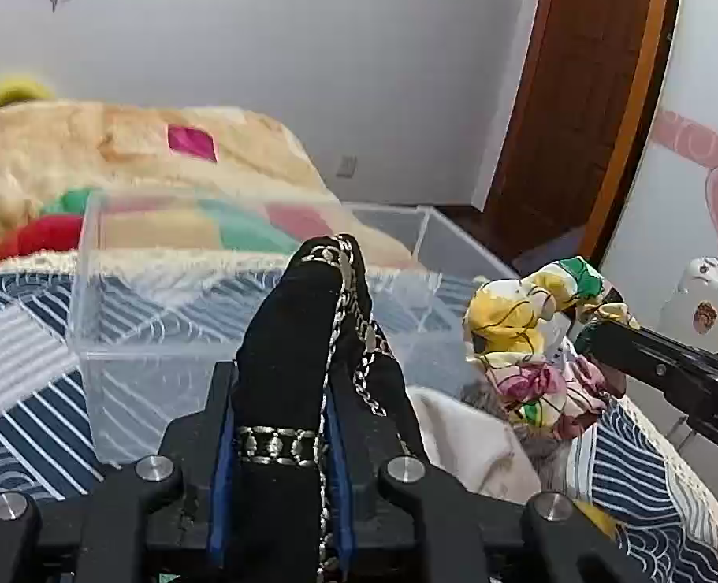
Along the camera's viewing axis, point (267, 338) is 10.4 centimeters out.
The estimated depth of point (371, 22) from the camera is 165.8 centimeters.
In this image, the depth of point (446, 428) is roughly 19.1 centimeters.
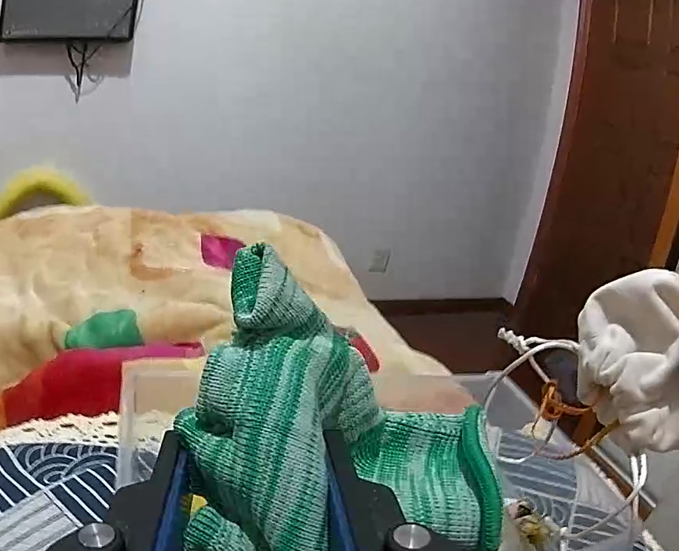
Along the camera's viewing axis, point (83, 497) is 22.5 centimeters out.
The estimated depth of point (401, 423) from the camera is 13.1 centimeters.
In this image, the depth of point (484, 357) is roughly 195.2 centimeters.
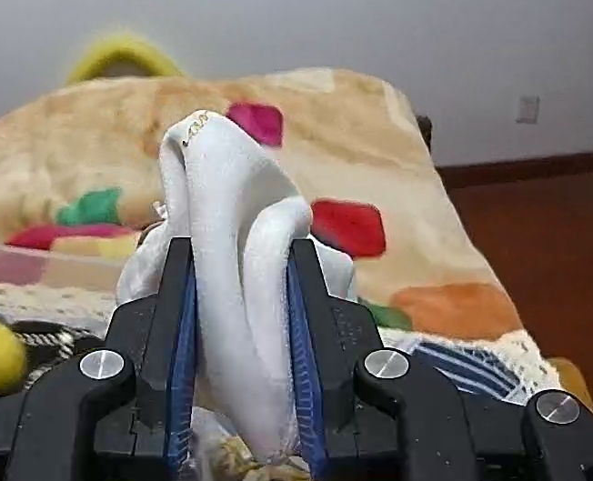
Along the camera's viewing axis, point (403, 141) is 82.1 centimeters out.
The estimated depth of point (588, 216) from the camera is 164.8 centimeters.
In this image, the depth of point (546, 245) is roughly 153.0 centimeters.
